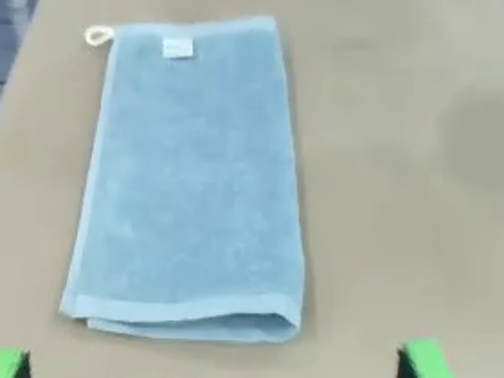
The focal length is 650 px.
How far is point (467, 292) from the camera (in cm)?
50.3
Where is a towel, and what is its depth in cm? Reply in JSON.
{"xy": [189, 251], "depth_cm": 50.6}
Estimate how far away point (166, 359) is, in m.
0.451
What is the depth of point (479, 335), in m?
0.477
